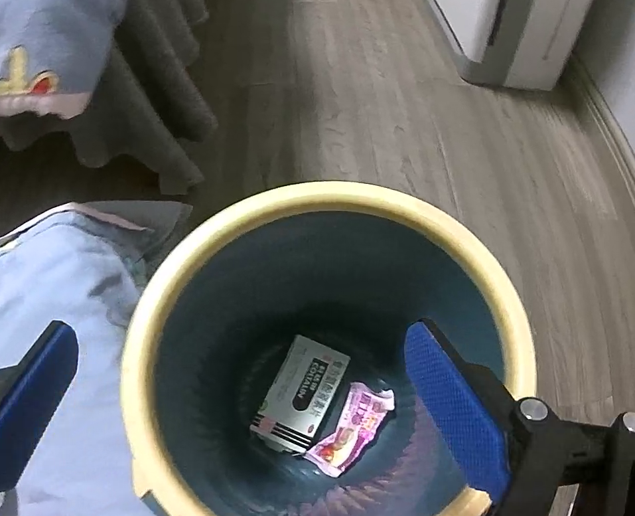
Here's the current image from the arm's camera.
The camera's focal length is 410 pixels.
What is the Euclidean distance between the grey-and-white box near [303, 384] and the pink wrapper near [352, 428]? Answer in a sentence.
=> I get 3.0 in.
camera to the spot at [528, 80] distance pls
Answer in a sentence.
=> The spot at [528, 80] sits about 27.6 in away.
I'd like the distance from the camera to the pink wrapper near [352, 428]. Tell me briefly.
=> Roughly 17.4 in from the viewpoint.
Estimate depth: the grey-and-white box near [303, 384]. Tell me briefly.
=> Depth: 18.1 in.
Depth difference? the spot at [7, 209] vs. the spot at [418, 301]. Answer in a sentence.
=> The spot at [7, 209] is 8.3 in farther back.
The spot at [261, 135] or the trash bin near [140, 377], which one's closer? Answer in a sentence.
=> The nearer one is the trash bin near [140, 377].
is the spot at [137, 422] closer than 20 in to the camera
Yes or no?
=> Yes
